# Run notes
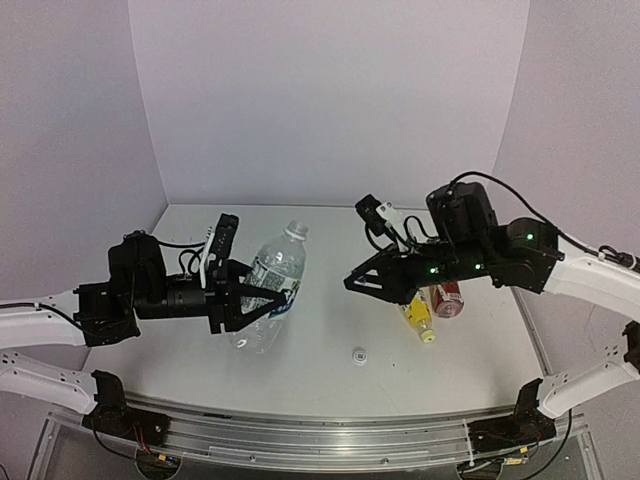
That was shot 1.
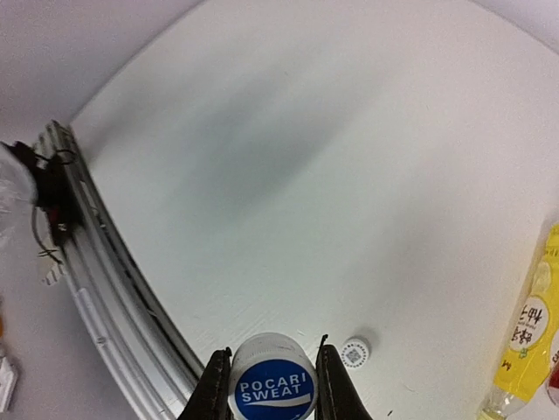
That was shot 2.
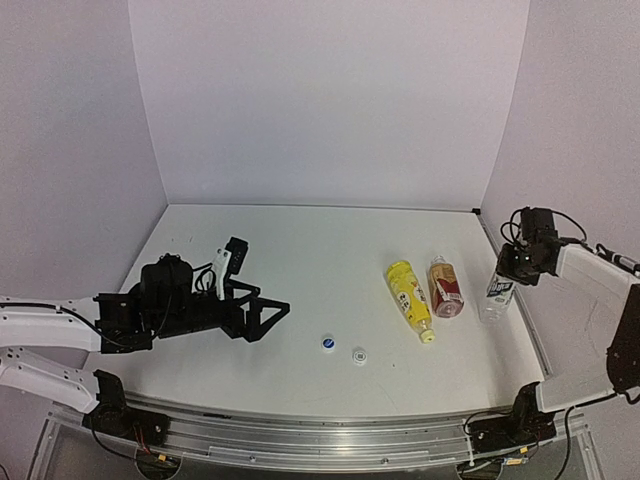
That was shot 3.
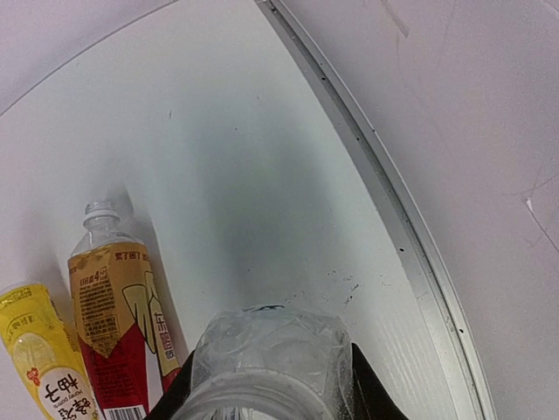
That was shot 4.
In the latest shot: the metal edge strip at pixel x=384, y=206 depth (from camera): 0.239 meters
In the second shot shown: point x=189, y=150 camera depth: 0.401 meters
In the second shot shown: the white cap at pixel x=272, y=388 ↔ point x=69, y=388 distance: 0.444 meters
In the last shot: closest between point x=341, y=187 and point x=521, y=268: Point x=521, y=268
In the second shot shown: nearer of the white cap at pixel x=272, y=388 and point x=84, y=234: The white cap at pixel x=272, y=388
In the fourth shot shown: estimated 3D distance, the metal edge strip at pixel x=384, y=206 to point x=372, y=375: 0.185 meters
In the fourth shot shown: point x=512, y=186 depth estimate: 0.127 meters
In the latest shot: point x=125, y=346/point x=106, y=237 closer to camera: Point x=125, y=346
